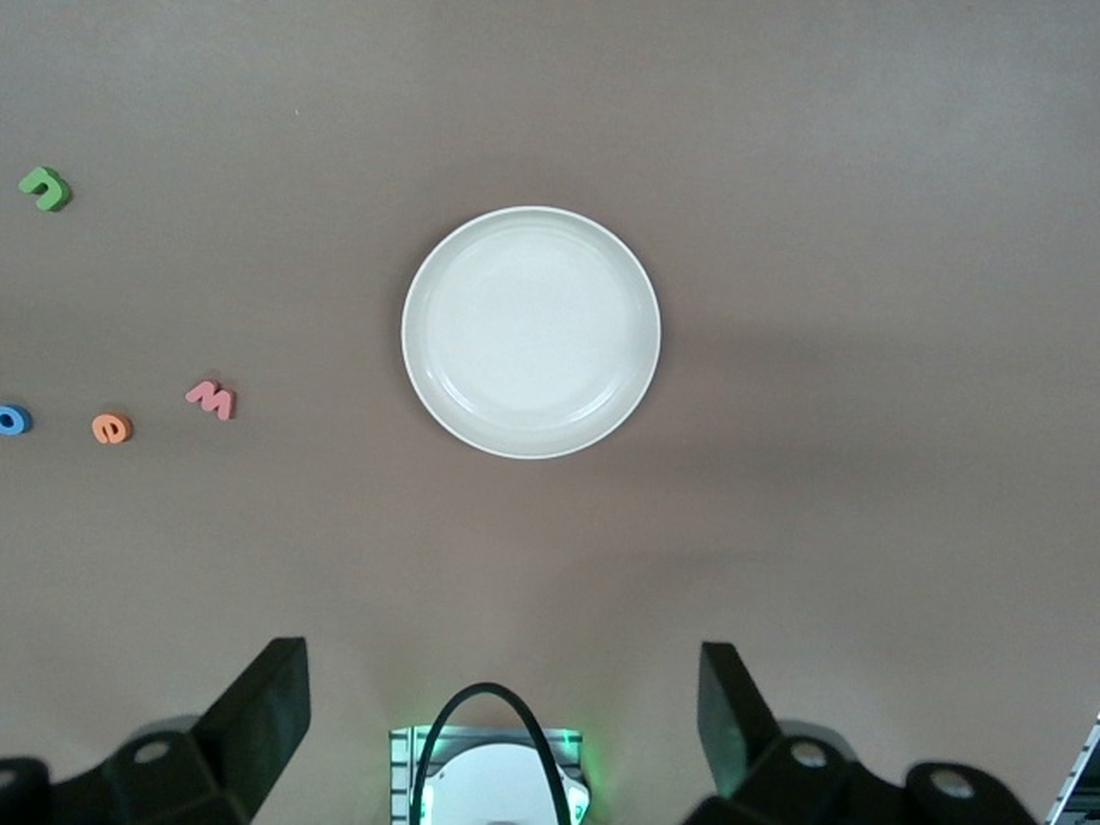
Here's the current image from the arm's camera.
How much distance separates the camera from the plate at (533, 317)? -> It's roughly 52.4 cm from the lens.
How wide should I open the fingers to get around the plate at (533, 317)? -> That'd be about 19.7 cm.
